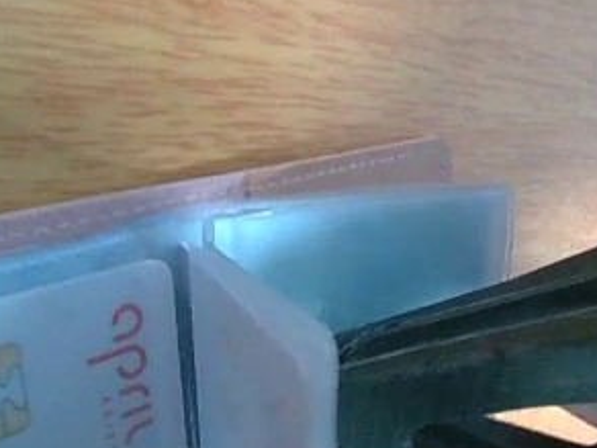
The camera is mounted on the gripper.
Q: How much distance separates the camera from the spot at 575,350? Roughly is fine.
A: Its depth is about 11cm.
Q: For the spot at 503,86 and the spot at 138,348, whose distance to the camera is larger?
A: The spot at 503,86 is the more distant one.
Q: the spot at 252,422 vs the spot at 399,178, which is further away
A: My answer is the spot at 399,178.
Q: Need the closer of the spot at 499,105 and the spot at 317,285 to the camera.
A: Pretty sure it's the spot at 317,285.
Q: Measure how far the spot at 499,105 and the spot at 399,178 are from each other. Roughly is fine.
A: roughly 4cm
Q: What is the true 3D distance from the spot at 575,350 to the spot at 503,86? Roughly is fine.
A: Around 10cm.
Q: How far do you reckon the spot at 252,422 is from the spot at 138,348? Roughly is fine.
A: 2cm
